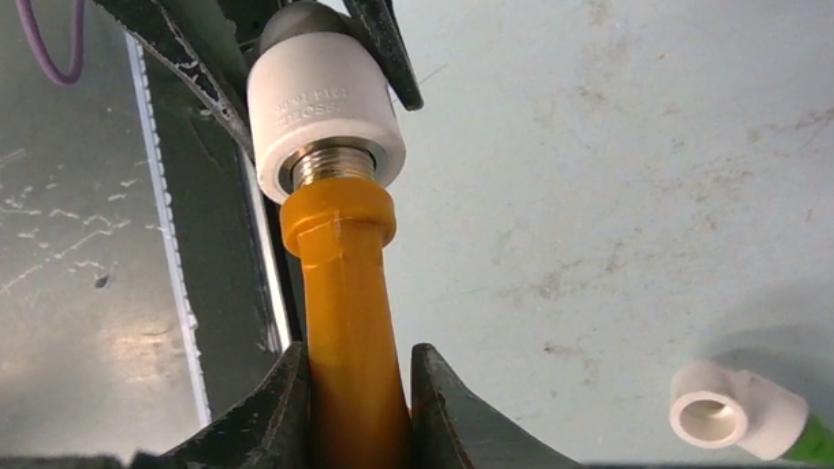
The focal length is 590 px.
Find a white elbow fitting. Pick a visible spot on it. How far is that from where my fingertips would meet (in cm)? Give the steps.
Where the fingertips would meet: at (364, 353), depth ≈ 14.9 cm
White elbow fitting: at (734, 410), depth ≈ 27.6 cm
Forward = object depth - fingertip depth = 27.6 - 14.9 = 12.7 cm
Right of the fingertips ≈ 17.5 cm
Down from the fingertips ≈ 4.3 cm
Distance = sqrt(forward^2 + right^2 + down^2) = sqrt(12.7^2 + 17.5^2 + 4.3^2) = 22.0 cm
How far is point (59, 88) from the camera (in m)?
0.439
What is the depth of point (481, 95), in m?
0.357
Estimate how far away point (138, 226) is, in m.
0.421
